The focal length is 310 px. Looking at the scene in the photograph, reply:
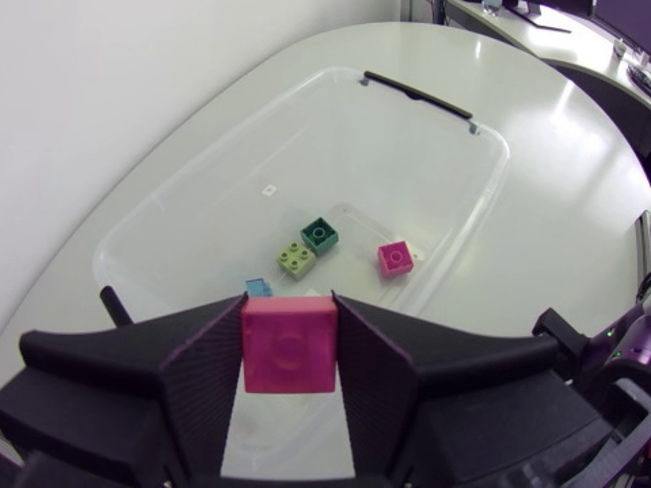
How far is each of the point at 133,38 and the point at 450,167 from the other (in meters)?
0.503

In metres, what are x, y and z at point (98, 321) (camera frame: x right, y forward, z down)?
(-0.301, 0.324, 0.114)

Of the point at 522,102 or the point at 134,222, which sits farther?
the point at 522,102

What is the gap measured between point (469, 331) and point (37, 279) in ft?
2.158

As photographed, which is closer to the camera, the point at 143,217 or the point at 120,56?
the point at 143,217

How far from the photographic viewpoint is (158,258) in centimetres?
21.4

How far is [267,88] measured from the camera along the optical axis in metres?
0.555

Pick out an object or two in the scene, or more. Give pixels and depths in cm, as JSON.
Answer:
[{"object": "pink brick", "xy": [289, 344], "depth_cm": 9.4}]

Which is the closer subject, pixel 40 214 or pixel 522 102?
pixel 40 214

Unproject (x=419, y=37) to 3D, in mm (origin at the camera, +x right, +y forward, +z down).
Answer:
(273, 664, -544)

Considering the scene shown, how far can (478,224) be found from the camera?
17.5 cm

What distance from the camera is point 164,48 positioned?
404 mm

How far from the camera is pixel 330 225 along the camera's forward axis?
15.12 inches

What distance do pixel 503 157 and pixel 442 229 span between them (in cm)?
18.6

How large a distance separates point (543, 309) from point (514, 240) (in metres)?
0.101

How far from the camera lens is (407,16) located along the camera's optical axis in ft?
2.422

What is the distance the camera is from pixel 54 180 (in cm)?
33.8

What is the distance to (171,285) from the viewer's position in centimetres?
23.6
